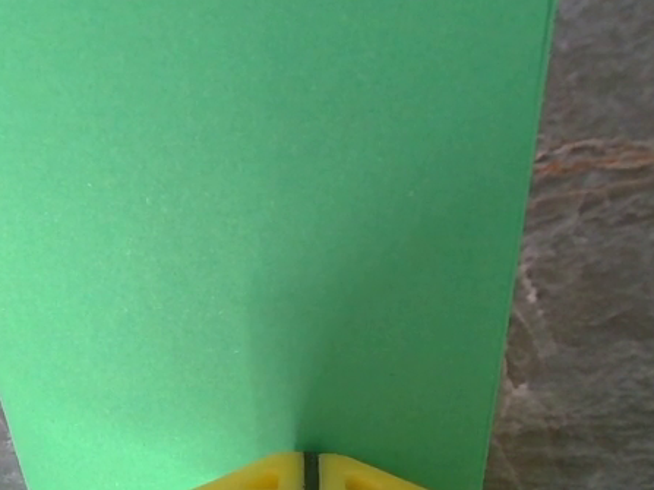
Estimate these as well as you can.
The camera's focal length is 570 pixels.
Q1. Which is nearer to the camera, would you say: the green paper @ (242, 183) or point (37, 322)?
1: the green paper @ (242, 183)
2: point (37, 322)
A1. 1

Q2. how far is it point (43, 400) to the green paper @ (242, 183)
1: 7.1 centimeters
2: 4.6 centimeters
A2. 1

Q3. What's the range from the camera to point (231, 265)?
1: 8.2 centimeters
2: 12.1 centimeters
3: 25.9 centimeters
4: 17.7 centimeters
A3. 1

